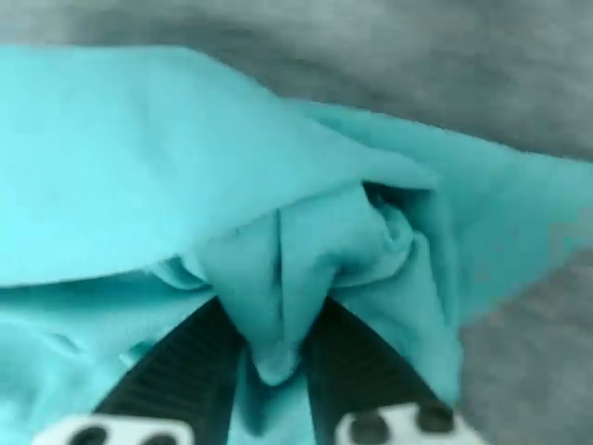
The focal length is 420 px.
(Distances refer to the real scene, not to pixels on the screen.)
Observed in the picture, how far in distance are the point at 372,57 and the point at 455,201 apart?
0.164 feet

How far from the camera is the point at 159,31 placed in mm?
127

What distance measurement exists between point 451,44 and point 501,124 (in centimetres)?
3.0

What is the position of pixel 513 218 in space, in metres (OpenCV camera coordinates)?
(0.064, -0.002, 0.123)

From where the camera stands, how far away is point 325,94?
13.0 cm

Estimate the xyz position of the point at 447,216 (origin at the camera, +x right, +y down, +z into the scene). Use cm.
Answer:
(4.5, -0.2, 12.3)

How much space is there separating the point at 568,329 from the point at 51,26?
0.656 ft

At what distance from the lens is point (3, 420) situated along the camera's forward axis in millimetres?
146

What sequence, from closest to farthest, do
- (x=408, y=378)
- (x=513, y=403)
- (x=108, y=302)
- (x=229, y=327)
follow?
1. (x=408, y=378)
2. (x=229, y=327)
3. (x=108, y=302)
4. (x=513, y=403)

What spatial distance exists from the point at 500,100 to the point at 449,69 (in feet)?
0.06

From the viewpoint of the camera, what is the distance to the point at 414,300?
0.403ft

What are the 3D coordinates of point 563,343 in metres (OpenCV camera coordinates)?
(0.097, 0.043, 0.151)

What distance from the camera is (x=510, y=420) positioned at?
160mm

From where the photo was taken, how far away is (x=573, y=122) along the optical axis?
0.13 meters

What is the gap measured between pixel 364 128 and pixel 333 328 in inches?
2.21

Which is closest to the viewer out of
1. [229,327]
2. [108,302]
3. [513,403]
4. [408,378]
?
[408,378]

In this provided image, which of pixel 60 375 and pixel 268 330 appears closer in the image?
pixel 268 330

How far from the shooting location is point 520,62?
0.13 metres

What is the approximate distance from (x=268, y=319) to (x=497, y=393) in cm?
10.1

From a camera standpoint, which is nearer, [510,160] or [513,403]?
[510,160]

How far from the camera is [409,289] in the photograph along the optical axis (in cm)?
12.2

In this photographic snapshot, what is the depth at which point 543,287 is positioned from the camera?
146 mm
